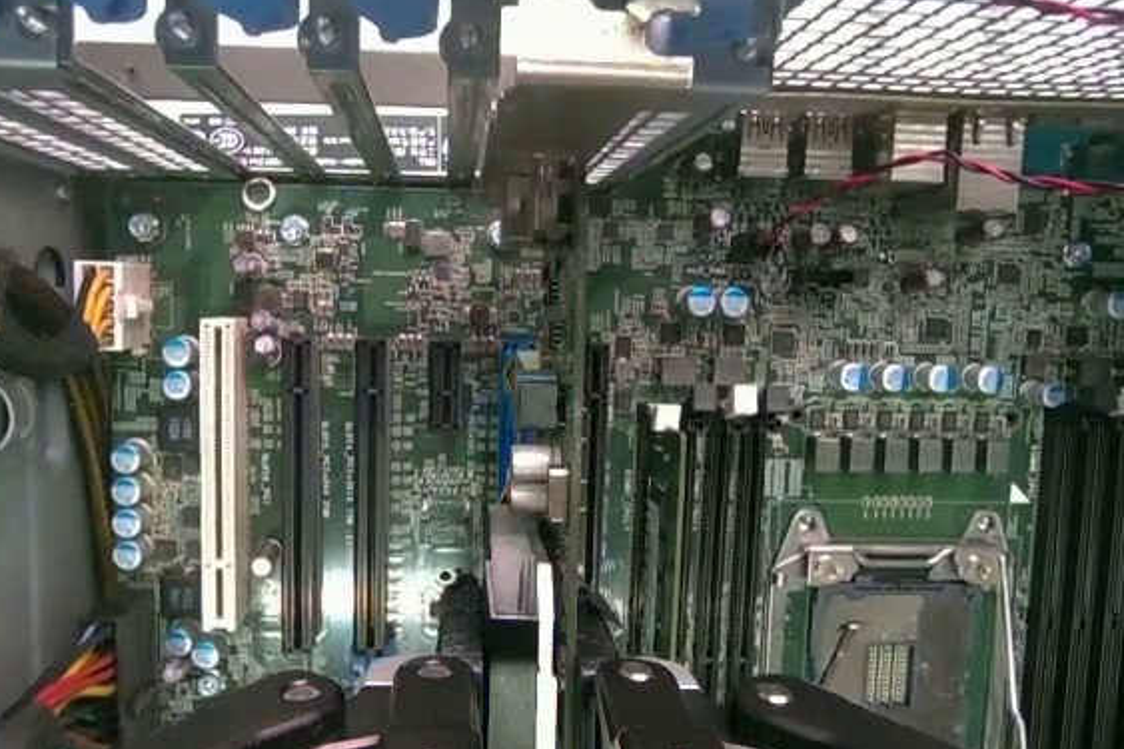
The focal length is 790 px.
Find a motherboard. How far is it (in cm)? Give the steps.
Pixel: (797, 406)
Opposite edges: (115, 423), (1040, 469)
Apparent size = √((1040 − 115)² + (469 − 423)²) = 926 px
Real size ≈ 27.4 cm
Distance from the camera = focal length × real size ÷ apparent size = 790 × 27.4 ÷ 926 = 23.4 cm
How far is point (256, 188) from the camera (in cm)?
21.8
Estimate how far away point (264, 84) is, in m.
0.13
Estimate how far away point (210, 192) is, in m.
0.22
